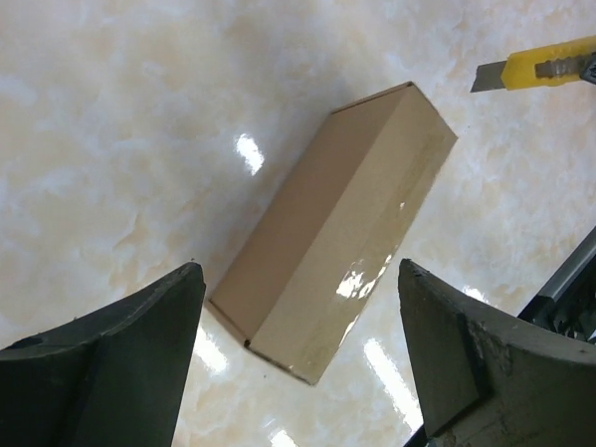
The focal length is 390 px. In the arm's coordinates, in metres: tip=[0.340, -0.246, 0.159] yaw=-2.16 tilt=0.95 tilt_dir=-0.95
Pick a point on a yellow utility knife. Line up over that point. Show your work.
Yellow utility knife: at (582, 59)
Spot straight below the gripper: (213, 248)
Offset right in the picture ≈ 0.154 m
Offset up in the picture ≈ 0.102 m
Picture right, in the arm's axes = (cos(yaw), sin(yaw)) = (cos(-2.16), sin(-2.16)) = (-0.556, -0.831)
Picture up, in the arm's axes = (-sin(yaw), cos(yaw)) = (0.831, -0.556)
Move = offset right × picture right + offset up × picture up = 0.154 × (-0.556, -0.831) + 0.102 × (0.831, -0.556) = (-0.001, -0.185) m
New position = tip + move = (0.340, -0.246) + (-0.001, -0.185) = (0.339, -0.431) m
Distance to move = √((-0.001)² + (-0.185)²) = 0.185 m
Lined up to begin with (within 0.02 m)? 0.185 ≥ 0.02, so no
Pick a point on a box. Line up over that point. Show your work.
Box: at (297, 288)
Spot straight below the gripper: (213, 248)
Offset right in the picture ≈ 0.023 m
Offset up in the picture ≈ -0.016 m
Picture right, in the arm's axes = (cos(yaw), sin(yaw)) = (cos(-2.16), sin(-2.16)) = (-0.556, -0.831)
Picture up, in the arm's axes = (-sin(yaw), cos(yaw)) = (0.831, -0.556)
Move = offset right × picture right + offset up × picture up = 0.023 × (-0.556, -0.831) + (-0.016) × (0.831, -0.556) = (-0.026, -0.010) m
New position = tip + move = (0.340, -0.246) + (-0.026, -0.010) = (0.314, -0.256) m
Distance to move = √((-0.026)² + (-0.010)²) = 0.028 m
Lined up to begin with (within 0.02 m)? 0.028 ≥ 0.02, so no
